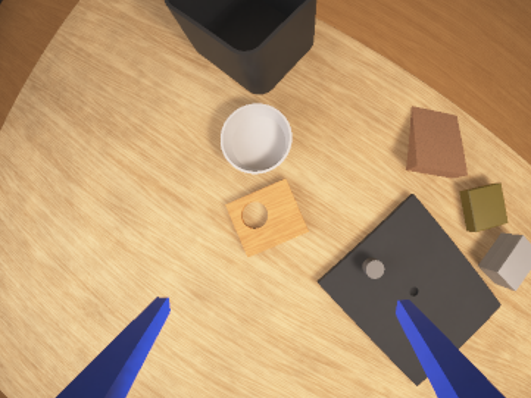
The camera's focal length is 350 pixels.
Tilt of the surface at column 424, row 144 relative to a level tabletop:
27°
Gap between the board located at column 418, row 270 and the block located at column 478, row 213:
2.5cm
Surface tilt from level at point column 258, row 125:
1°
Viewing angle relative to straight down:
6°
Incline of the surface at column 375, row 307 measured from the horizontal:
0°
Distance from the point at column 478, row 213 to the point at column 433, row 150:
9.1cm
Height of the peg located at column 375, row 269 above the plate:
2.2cm
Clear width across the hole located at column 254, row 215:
3.0cm
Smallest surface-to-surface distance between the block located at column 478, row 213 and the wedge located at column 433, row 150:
1.7cm
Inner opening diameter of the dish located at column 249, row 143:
7.2cm
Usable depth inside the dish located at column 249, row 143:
2.4cm
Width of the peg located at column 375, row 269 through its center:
2.0cm
